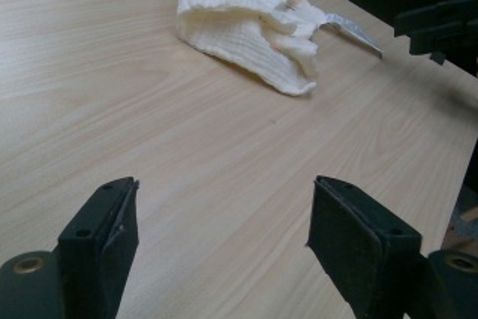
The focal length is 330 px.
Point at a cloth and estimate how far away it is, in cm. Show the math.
Position in the image: (255, 33)
Opposite edges: (195, 47), (316, 47)
Span in the image = 316 − 195 = 121 px
Actual span ≈ 11.0 cm
Distance from the camera = focal length × actual span / span in the image = 330 × 11.0 / 121 = 30.0 cm
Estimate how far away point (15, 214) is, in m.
0.162
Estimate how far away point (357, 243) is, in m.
0.078
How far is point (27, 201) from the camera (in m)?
0.168
